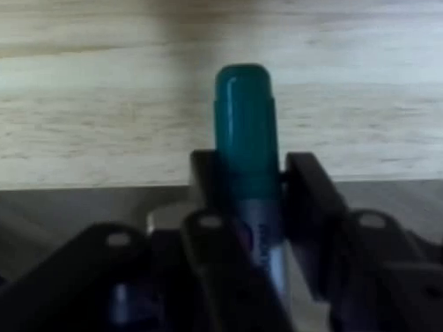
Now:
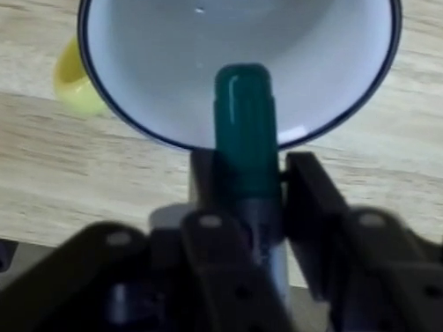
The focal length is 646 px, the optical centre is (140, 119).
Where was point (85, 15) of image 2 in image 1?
out of view
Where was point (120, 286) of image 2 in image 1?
on the gripper
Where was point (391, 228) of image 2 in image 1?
on the gripper
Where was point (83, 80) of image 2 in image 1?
out of view
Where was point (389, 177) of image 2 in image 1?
out of view
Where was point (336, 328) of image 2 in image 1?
on the gripper
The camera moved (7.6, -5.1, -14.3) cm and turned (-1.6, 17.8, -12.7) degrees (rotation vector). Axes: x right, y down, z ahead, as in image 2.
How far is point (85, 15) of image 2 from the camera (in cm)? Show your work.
In image 1: out of view, so can't triangulate
Depth ≈ 19.3 cm
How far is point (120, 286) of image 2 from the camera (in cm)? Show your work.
In image 1: it moves with the camera, so can't triangulate
Depth ≈ 11.4 cm
